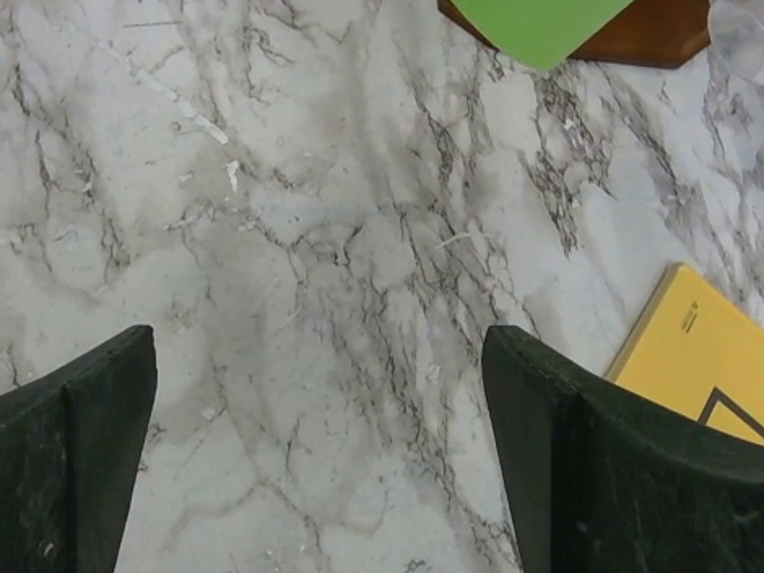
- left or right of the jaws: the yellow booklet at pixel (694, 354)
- Right.
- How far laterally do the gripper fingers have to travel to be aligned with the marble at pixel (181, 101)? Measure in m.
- Left 0.084 meters.
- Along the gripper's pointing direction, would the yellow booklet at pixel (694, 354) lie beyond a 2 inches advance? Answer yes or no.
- Yes.
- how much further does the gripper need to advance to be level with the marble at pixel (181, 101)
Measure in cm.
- About 21.6 centimeters.
